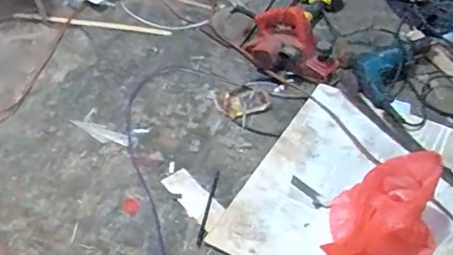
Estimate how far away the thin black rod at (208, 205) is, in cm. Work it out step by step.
Opposite edges: (219, 170), (198, 247)
Actual span ≈ 16.3 cm
Span in pixels = sqrt((219 - 198)^2 + (247 - 170)^2) = 80 px
Focal length ≈ 500 px
Depth = focal length * actual span / span in pixels = 500 * 16.3 / 80 = 101.9 cm
